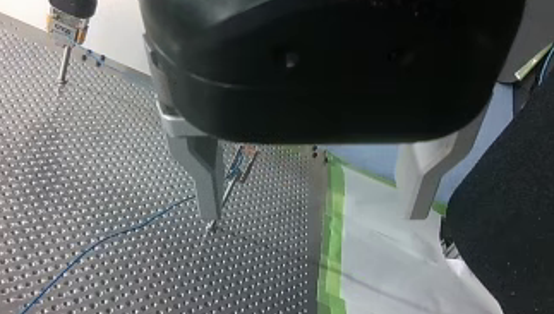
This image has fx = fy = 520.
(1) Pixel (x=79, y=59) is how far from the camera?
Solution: 107.4 cm
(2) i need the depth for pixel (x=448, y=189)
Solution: 133.8 cm
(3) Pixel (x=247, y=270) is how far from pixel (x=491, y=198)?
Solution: 58.1 cm
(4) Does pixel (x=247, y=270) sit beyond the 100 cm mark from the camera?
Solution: No
